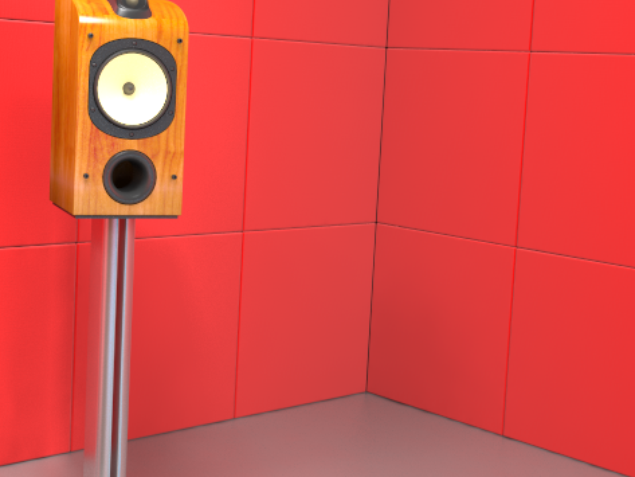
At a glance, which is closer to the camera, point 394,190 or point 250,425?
point 250,425

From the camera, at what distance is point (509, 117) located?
3.07 m

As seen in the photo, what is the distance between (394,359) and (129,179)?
4.15 ft

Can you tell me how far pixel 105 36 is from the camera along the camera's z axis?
211 centimetres

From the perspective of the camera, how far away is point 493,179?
312 cm

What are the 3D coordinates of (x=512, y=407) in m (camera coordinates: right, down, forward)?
(0.50, 0.44, 3.12)

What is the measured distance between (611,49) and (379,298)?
1.01 metres

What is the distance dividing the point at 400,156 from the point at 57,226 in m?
1.07

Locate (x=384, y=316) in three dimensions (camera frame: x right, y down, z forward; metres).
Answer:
(0.19, 0.22, 3.43)

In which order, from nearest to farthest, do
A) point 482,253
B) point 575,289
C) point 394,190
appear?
1. point 575,289
2. point 482,253
3. point 394,190

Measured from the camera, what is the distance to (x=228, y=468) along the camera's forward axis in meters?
2.77

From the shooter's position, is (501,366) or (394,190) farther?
(394,190)

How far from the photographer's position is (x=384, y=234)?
341cm

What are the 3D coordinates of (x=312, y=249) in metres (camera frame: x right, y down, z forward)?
(-0.02, 0.03, 3.27)

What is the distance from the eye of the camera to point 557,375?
3.01 meters

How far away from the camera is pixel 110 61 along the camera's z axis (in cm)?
212

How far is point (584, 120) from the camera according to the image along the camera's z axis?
290cm

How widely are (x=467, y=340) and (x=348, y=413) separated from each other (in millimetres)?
384

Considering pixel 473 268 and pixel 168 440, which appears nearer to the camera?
pixel 168 440

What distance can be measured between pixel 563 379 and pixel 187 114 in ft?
3.75

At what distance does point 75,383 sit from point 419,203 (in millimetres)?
1084

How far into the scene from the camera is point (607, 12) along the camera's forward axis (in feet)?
9.31

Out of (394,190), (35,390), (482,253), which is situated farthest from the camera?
(394,190)
